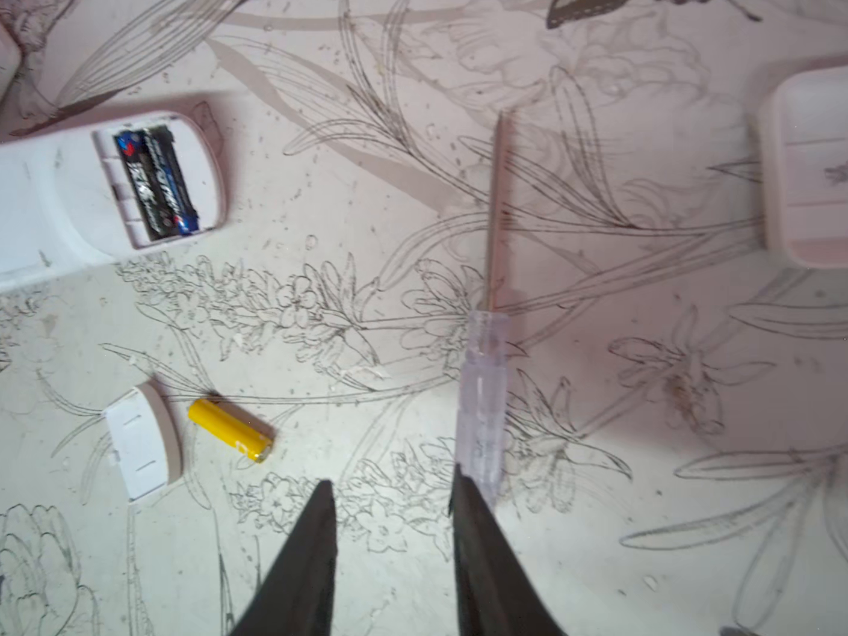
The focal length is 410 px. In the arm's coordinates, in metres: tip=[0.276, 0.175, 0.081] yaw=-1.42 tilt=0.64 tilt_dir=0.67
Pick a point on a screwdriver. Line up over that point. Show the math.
Screwdriver: at (481, 383)
Where the gripper would land: (450, 421)
Gap right in the image ≈ 0.012 m
Gap up in the image ≈ 0.015 m
Image right, in the arm's axes = (cos(yaw), sin(yaw)) = (cos(-1.42), sin(-1.42)) = (0.150, -0.989)
Image up, in the arm's axes = (-sin(yaw), cos(yaw)) = (0.989, 0.150)
Move = gap right × image right + gap up × image up = 0.012 × (0.150, -0.989) + 0.015 × (0.989, 0.150) = (0.017, -0.010) m
New position = tip + move = (0.276, 0.175) + (0.017, -0.010) = (0.293, 0.165) m
Length of the move = √(0.017² + (-0.010)²) = 0.01972 m
Lined up before the move (within 0.02 m)? 0.01972 < 0.02, so yes
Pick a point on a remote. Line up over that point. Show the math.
Remote: at (30, 213)
Where the gripper would land: (450, 421)
Gap right in the image ≈ -0.165 m
Gap up in the image ≈ 0.079 m
Image right, in the arm's axes = (cos(yaw), sin(yaw)) = (cos(-1.42), sin(-1.42)) = (0.150, -0.989)
Image up, in the arm's axes = (-sin(yaw), cos(yaw)) = (0.989, 0.150)
Move = gap right × image right + gap up × image up = -0.165 × (0.150, -0.989) + 0.079 × (0.989, 0.150) = (0.053, 0.175) m
New position = tip + move = (0.276, 0.175) + (0.053, 0.175) = (0.329, 0.350) m
Length of the move = √(0.053² + 0.175²) = 0.183 m
Lined up before the move (within 0.02 m)? 0.183 ≥ 0.02, so no
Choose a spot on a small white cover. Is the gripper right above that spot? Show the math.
Small white cover: at (143, 449)
Where the gripper would land: (450, 421)
Gap right in the image ≈ -0.159 m
Gap up in the image ≈ -0.025 m
Image right, in the arm's axes = (cos(yaw), sin(yaw)) = (cos(-1.42), sin(-1.42)) = (0.150, -0.989)
Image up, in the arm's axes = (-sin(yaw), cos(yaw)) = (0.989, 0.150)
Move = gap right × image right + gap up × image up = -0.159 × (0.150, -0.989) + (-0.025) × (0.989, 0.150) = (-0.049, 0.154) m
New position = tip + move = (0.276, 0.175) + (-0.049, 0.154) = (0.227, 0.329) m
Length of the move = √((-0.049)² + 0.154²) = 0.162 m
Lined up (within 0.02 m)? 0.162 ≥ 0.02, so no
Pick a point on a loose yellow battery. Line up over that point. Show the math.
Loose yellow battery: at (230, 429)
Where the gripper would land: (450, 421)
Gap right in the image ≈ -0.100 m
Gap up in the image ≈ -0.009 m
Image right, in the arm's axes = (cos(yaw), sin(yaw)) = (cos(-1.42), sin(-1.42)) = (0.150, -0.989)
Image up, in the arm's axes = (-sin(yaw), cos(yaw)) = (0.989, 0.150)
Move = gap right × image right + gap up × image up = -0.100 × (0.150, -0.989) + (-0.009) × (0.989, 0.150) = (-0.024, 0.098) m
New position = tip + move = (0.276, 0.175) + (-0.024, 0.098) = (0.252, 0.273) m
Length of the move = √((-0.024)² + 0.098²) = 0.101 m
Lined up before the move (within 0.02 m)? 0.101 ≥ 0.02, so no
